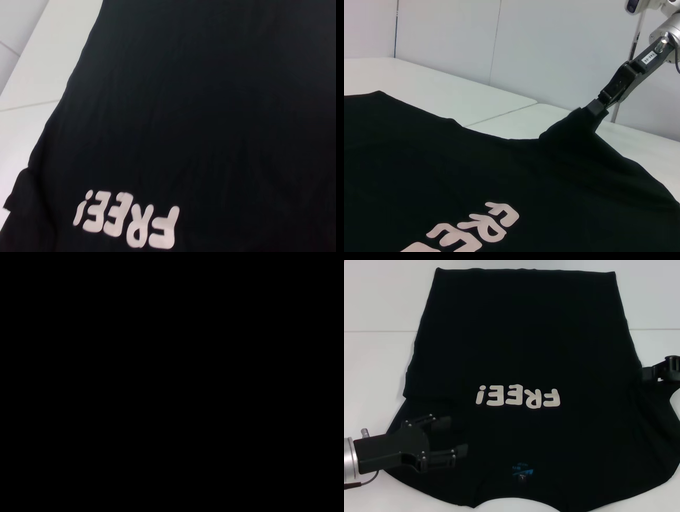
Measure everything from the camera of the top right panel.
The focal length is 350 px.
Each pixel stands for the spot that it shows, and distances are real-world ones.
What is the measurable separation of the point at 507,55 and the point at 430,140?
19.41 inches

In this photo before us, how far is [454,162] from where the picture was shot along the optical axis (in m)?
0.511

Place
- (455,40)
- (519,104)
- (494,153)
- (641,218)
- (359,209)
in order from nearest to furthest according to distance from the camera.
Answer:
(359,209) < (641,218) < (494,153) < (519,104) < (455,40)

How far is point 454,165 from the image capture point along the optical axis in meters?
0.503

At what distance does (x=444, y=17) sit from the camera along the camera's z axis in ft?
3.495

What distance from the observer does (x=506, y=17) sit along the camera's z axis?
970 mm

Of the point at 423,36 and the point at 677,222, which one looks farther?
the point at 423,36

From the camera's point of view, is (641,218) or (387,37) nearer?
(641,218)

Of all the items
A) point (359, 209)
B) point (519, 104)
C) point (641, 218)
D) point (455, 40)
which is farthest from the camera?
point (455, 40)

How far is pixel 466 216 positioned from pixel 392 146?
0.202m

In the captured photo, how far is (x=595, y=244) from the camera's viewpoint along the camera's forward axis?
0.381 metres

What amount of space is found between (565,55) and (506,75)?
183mm

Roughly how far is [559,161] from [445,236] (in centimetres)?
26.0

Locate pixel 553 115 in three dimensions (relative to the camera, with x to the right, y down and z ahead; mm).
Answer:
(101, -25, 858)

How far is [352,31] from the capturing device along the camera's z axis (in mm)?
1031

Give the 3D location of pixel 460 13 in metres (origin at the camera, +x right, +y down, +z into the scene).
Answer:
(-0.151, -0.333, 1.037)

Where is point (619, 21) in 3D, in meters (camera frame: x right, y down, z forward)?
(0.249, -0.244, 0.834)

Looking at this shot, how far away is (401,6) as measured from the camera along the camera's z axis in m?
1.130

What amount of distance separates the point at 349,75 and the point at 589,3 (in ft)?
2.025

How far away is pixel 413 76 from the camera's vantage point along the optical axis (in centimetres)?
98.9

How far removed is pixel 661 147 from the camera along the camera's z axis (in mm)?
758

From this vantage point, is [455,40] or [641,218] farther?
[455,40]
